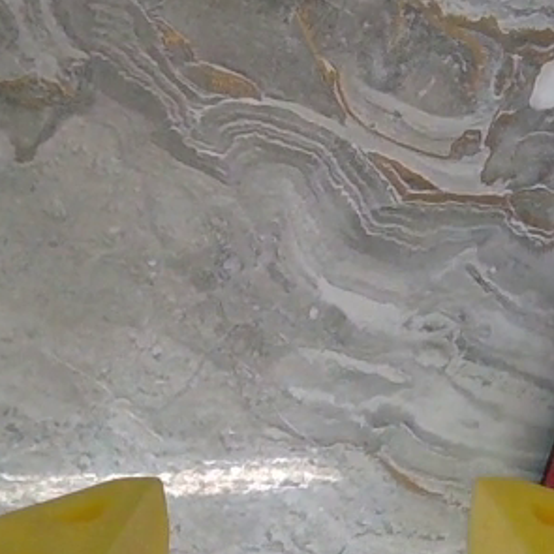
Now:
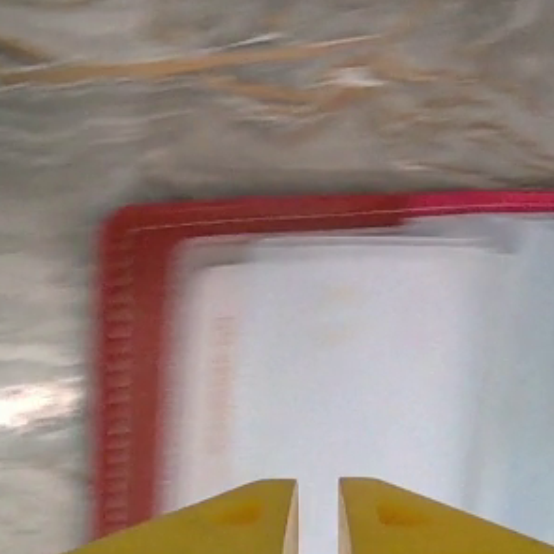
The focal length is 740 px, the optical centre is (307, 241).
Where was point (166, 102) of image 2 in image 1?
[482, 219]
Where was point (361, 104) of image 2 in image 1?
out of view
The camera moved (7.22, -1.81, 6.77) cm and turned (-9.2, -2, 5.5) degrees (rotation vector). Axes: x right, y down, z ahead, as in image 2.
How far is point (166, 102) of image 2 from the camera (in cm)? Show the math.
Match in image 1: (482, 219)
Lens distortion: small
Without the rotation = (482, 219) rotated by (9.2, 2, -5.5) degrees = (504, 79)
Shift in x = 504 − 166 = 338 px
Pixels from centre = 504 − 307 = 197 px
Depth = (focal length × move right − pixels from centre × move ahead) ÷ shift = (740 × 7.22 − 197 × 6.77) ÷ 338 = (5342.8 − 1333.69) ÷ 338 = 4009.11 ÷ 338 = 11.9 cm
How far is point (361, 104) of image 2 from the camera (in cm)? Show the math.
Match in image 1: out of view, so can't triangulate
Depth by eye ≈ 13.4 cm
